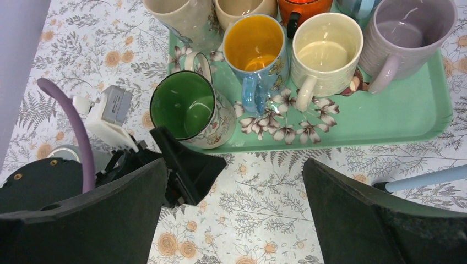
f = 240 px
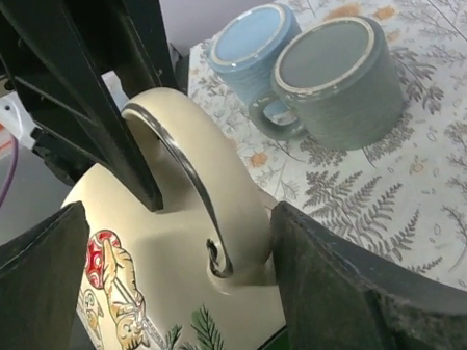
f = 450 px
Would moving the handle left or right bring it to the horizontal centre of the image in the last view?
right

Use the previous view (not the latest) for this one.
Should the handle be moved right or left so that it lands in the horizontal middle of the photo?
left

